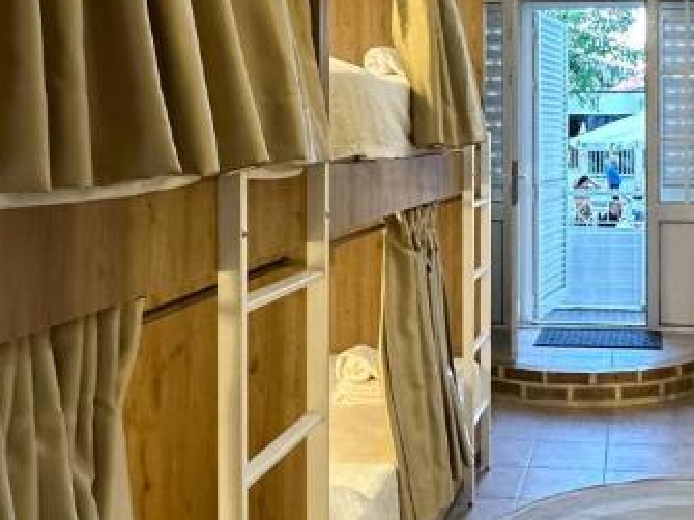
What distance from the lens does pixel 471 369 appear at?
386cm

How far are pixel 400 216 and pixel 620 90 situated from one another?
3.81 m

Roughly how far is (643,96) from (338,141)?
4.24 meters

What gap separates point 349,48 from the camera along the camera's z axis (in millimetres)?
4145

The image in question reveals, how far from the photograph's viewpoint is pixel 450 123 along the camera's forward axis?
322 centimetres

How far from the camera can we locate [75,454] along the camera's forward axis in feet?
4.09

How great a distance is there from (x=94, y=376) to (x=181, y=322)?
0.54 metres

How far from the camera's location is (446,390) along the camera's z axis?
3104mm

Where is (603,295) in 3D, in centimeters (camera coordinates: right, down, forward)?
(165, 22, 661)

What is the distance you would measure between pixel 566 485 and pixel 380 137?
1955mm

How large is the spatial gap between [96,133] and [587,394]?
428cm

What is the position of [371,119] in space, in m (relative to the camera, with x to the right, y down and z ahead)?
(0.06, -0.34, 2.48)

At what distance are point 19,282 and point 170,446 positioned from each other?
827mm

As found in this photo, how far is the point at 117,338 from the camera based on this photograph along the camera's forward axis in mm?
1331

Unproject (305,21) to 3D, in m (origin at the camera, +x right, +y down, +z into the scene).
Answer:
(-0.07, -0.42, 1.83)

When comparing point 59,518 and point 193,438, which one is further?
point 193,438

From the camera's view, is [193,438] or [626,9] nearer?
[193,438]

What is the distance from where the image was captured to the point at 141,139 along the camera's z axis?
112 centimetres

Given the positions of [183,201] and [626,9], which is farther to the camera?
[626,9]

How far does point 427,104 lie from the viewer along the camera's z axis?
119 inches

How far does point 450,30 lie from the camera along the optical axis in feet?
10.5

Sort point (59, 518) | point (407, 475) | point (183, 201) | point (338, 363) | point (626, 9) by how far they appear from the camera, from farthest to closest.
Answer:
point (626, 9) > point (338, 363) > point (407, 475) > point (183, 201) > point (59, 518)

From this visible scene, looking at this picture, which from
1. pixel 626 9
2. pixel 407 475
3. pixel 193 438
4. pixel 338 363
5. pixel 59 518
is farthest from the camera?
pixel 626 9
